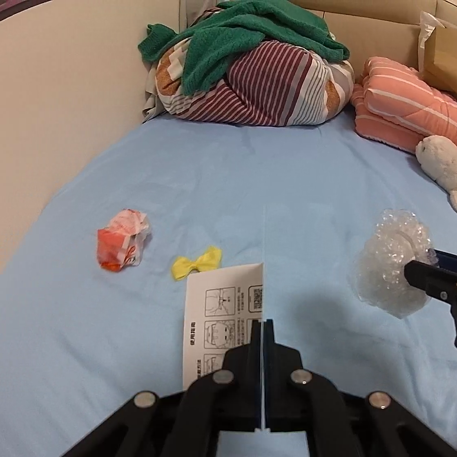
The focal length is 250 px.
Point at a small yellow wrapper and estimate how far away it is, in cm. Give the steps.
Pixel: (198, 261)
Edge pixels: (170, 271), (222, 254)
Apparent size = √((222 - 170)² + (271 - 254)²) = 55 px
True size ≈ 7.1 cm
Distance from the camera = focal length · true size / apparent size = 250 · 7.1 / 55 = 32.3 cm
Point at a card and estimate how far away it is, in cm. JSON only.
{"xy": [219, 315], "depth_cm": 15.4}
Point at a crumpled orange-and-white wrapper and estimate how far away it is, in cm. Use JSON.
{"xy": [121, 240], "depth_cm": 28.2}
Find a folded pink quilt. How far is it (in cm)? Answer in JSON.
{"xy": [440, 105], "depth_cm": 39.4}
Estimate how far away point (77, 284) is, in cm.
29.3
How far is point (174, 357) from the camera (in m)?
0.248
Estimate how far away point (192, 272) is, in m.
0.314
